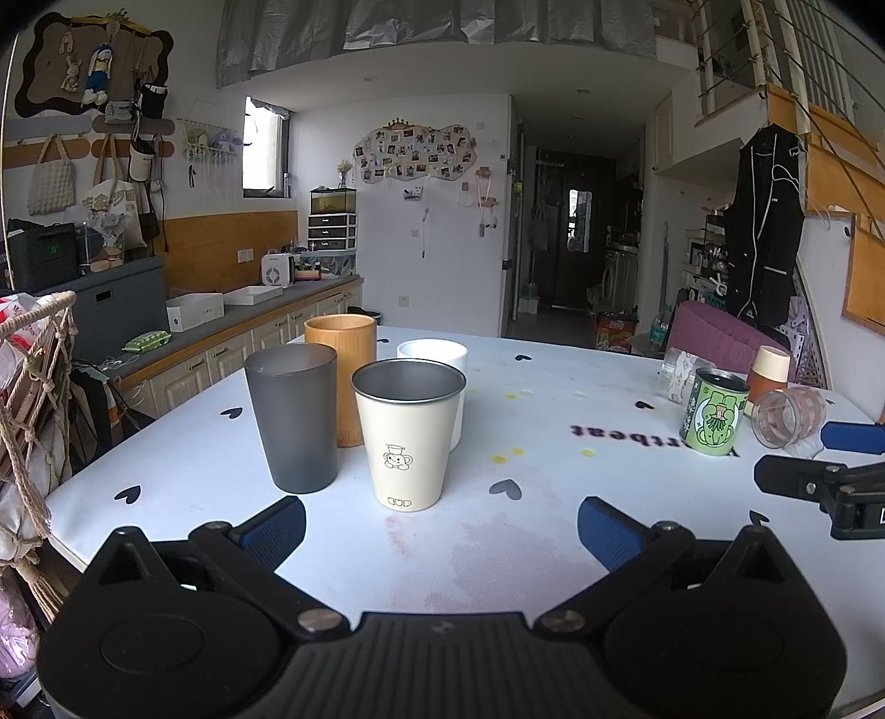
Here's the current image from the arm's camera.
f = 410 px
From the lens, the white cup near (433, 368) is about 31.5 centimeters away.
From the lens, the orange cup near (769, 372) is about 45.7 centimeters away.
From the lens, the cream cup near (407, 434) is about 27.7 centimeters away.
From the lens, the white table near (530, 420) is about 47.1 centimeters away.
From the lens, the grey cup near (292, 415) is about 29.4 centimeters away.
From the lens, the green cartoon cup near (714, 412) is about 38.4 centimeters away.
